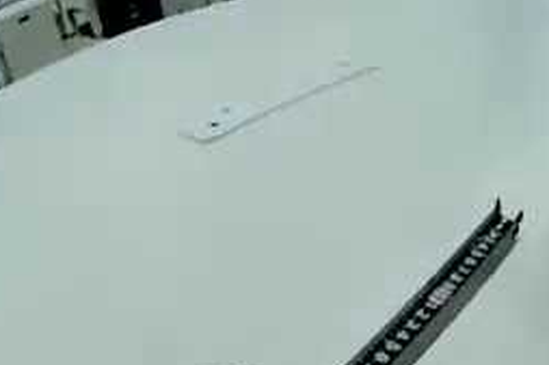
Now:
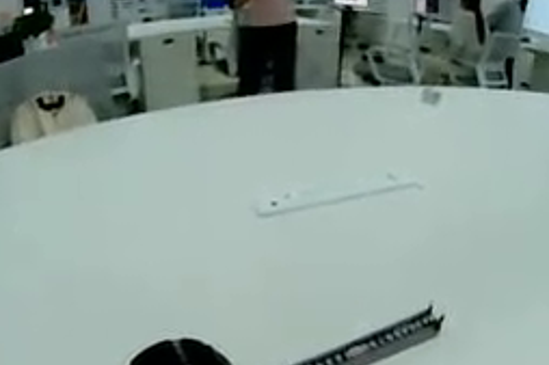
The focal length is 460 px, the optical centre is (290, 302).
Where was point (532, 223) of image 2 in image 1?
[522, 87]
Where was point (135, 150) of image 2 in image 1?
[10, 121]
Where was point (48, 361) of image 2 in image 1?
out of view
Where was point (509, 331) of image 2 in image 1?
out of view
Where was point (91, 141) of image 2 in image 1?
out of view
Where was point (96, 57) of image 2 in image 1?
out of view
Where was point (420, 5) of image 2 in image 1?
out of view
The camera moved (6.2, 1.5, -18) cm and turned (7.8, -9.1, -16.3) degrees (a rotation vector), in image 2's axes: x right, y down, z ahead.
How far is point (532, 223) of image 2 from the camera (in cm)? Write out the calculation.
Match in image 1: (522, 87)
Lens distortion: too large to triangulate
Estimated depth ≈ 66.8 cm
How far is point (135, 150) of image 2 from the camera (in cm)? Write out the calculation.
Match in image 1: (10, 121)
Lens distortion: too large to triangulate
Estimated depth ≈ 82.5 cm
